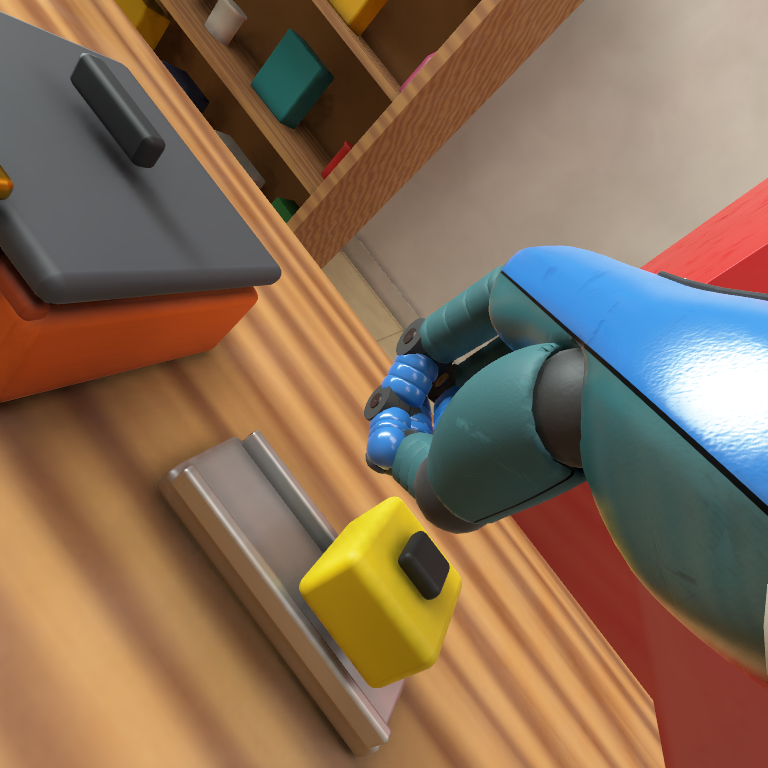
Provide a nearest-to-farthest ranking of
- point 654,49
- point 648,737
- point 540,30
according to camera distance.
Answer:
1. point 648,737
2. point 540,30
3. point 654,49

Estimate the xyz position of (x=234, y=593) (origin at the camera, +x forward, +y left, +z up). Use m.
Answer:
(0.194, 0.061, -0.086)

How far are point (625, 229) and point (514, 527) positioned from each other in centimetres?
234.7

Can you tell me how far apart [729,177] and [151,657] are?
2757 millimetres

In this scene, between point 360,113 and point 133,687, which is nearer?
point 133,687

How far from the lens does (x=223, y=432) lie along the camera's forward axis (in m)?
0.24

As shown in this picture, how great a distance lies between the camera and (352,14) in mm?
1493

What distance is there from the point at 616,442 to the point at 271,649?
17.8 cm

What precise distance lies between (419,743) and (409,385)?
0.577 ft

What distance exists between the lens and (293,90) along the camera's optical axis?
161.4 centimetres

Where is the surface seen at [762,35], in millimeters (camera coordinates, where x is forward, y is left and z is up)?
(1980, -1585, 1459)

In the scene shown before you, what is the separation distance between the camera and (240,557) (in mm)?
182

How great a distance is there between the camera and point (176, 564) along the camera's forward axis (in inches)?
7.22

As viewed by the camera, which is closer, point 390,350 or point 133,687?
point 133,687

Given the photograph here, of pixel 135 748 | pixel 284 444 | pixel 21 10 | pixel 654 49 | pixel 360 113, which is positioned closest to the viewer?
pixel 135 748

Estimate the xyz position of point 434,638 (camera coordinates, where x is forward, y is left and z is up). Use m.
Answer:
(0.168, -0.018, -0.090)

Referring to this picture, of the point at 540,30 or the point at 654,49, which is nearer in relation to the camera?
the point at 540,30

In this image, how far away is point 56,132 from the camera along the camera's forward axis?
17.2 cm

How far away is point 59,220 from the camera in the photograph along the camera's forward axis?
0.15 meters

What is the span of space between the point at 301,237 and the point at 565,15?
1.10 metres

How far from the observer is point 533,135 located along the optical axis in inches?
93.29

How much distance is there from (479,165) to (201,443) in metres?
2.62

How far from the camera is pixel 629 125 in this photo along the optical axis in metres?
2.22
